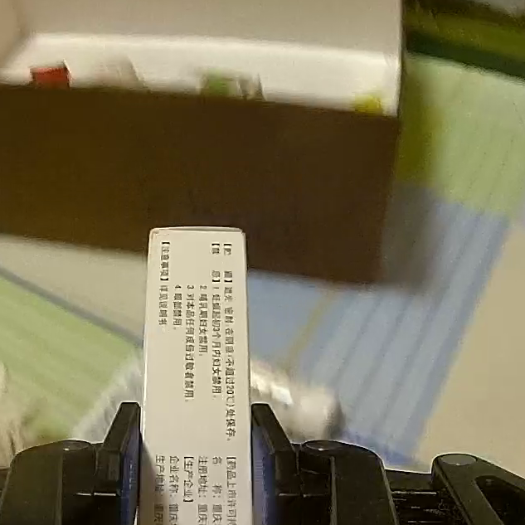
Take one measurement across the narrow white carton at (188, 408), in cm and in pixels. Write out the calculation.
Real span ≈ 2.3 cm
Edge pixels: (141, 408), (251, 408)
Span in pixels = 251 - 141 = 110 px
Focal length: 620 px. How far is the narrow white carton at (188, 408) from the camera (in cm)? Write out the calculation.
Depth = focal length · real span / span in pixels = 620 · 2.3 / 110 = 13.0 cm
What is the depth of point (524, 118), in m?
0.413
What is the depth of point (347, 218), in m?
0.293
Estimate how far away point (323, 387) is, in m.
0.295
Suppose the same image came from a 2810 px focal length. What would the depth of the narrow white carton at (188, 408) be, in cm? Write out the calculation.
Depth = focal length · real span / span in pixels = 2810 · 2.3 / 110 = 58.8 cm
